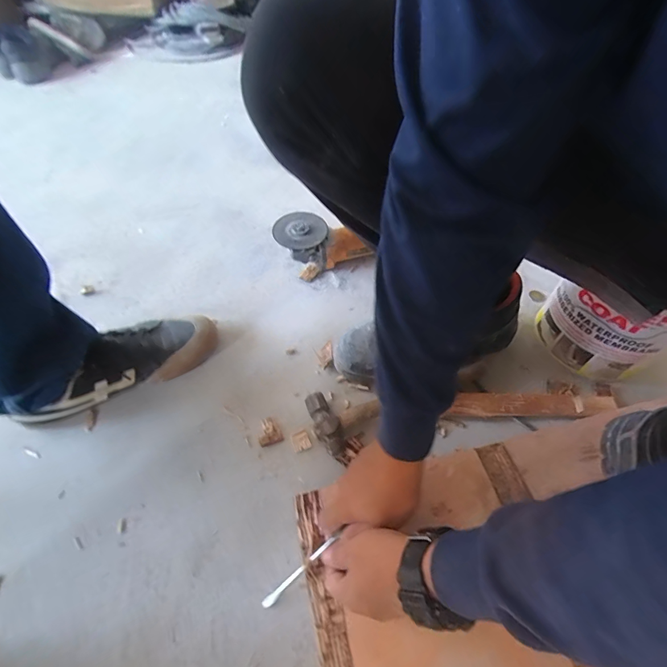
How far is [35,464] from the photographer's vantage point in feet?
1.704

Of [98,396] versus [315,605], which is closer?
[315,605]

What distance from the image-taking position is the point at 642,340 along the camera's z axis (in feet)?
1.575

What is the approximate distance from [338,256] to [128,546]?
55.4 centimetres

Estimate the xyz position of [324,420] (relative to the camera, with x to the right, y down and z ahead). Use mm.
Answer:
(-13, 121, 515)

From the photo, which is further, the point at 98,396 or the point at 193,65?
the point at 193,65

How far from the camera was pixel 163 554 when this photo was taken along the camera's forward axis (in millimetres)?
453

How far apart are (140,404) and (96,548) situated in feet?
0.616

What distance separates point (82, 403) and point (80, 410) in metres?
0.017

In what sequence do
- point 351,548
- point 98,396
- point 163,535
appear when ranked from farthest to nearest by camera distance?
point 98,396 > point 163,535 > point 351,548

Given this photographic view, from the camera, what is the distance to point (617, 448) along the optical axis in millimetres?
450

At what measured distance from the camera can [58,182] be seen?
1.996 ft

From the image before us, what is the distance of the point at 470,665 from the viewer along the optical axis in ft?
1.212

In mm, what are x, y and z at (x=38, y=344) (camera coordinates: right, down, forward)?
(-328, 12, 411)

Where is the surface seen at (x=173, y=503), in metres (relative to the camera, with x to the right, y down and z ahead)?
(-0.210, 0.224, 0.485)

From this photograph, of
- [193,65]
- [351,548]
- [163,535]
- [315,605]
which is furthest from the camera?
[193,65]

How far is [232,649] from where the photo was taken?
404mm

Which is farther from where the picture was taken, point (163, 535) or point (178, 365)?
point (178, 365)

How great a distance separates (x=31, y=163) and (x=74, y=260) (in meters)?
0.245

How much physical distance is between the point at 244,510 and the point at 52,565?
0.769 feet

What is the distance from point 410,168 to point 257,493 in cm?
43.5

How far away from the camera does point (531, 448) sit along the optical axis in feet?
1.629

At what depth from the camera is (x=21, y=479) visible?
0.510 meters
